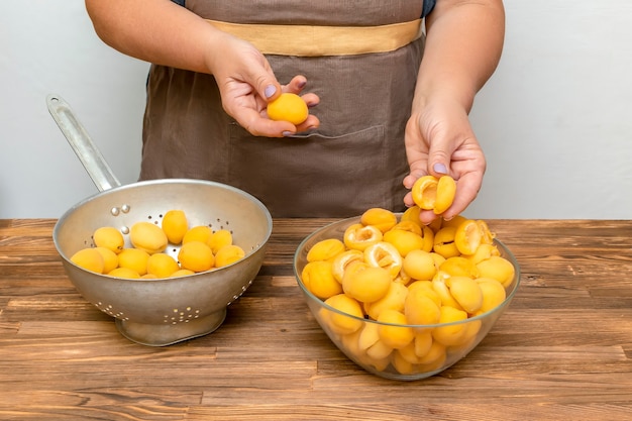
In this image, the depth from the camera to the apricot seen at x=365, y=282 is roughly 1.1 m.
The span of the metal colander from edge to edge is 0.2 m.
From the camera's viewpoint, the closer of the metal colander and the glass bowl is the glass bowl.
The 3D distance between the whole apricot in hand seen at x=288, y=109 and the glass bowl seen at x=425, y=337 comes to 0.4 m.
